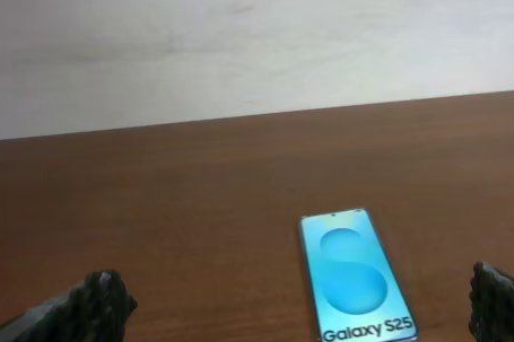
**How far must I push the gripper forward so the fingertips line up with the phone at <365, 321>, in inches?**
4.6 inches.

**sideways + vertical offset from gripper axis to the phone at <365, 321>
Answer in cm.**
4.7 centimetres to the right; 15.2 centimetres down.

